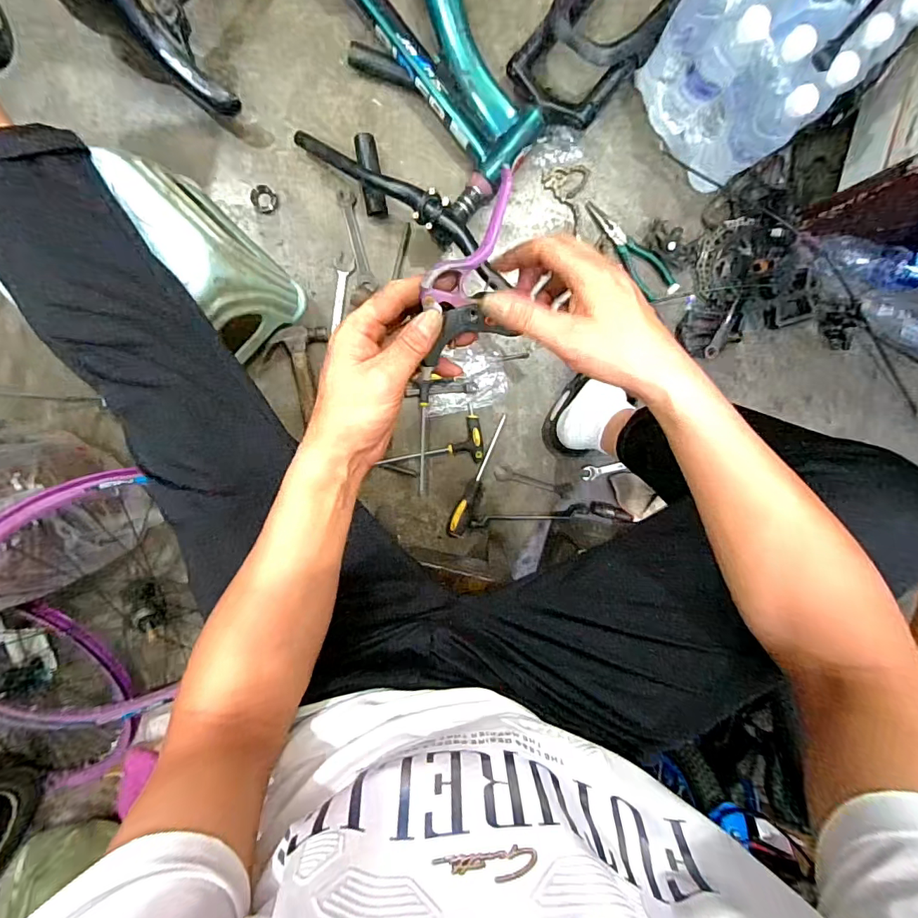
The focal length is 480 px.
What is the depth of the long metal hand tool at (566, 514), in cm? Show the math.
Edges: (473, 519), (633, 518)
Real size across the line of sight ≈ 28.5 cm
Apparent size = sqrt((633 - 473)^2 + (519 - 518)^2) = 160 px
Depth = focal length * real size / apparent size = 480 * 28.5 / 160 = 85.5 cm
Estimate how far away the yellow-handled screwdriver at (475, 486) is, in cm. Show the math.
Edges: (506, 418), (447, 533)
Real size across the line of sight ≈ 22.4 cm
Apparent size = sqrt((506 - 447)^2 + (533 - 418)^2) = 129 px
Depth = focal length * real size / apparent size = 480 * 22.4 / 129 = 83.3 cm
